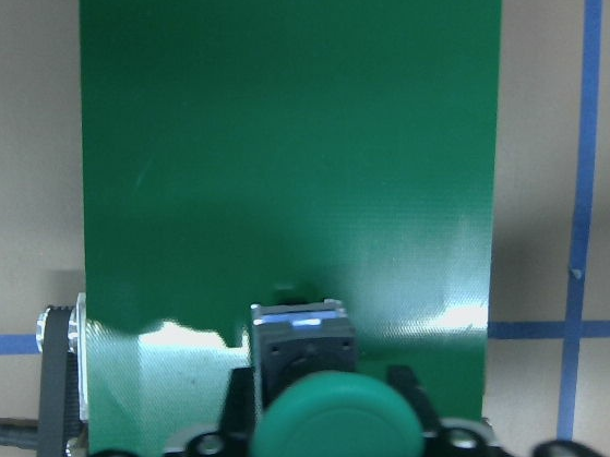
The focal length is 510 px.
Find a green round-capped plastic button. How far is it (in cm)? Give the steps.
Location: (339, 423)
Endpoints: (259, 423), (419, 423)
Size in the image = 419 − 259 = 160 px
Real size ≈ 3.7 cm
Distance from the camera = focal length × real size / size in the image = 510 × 3.7 / 160 = 11.8 cm
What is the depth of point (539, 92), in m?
0.266
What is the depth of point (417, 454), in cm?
10.8
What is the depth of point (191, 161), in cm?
17.8
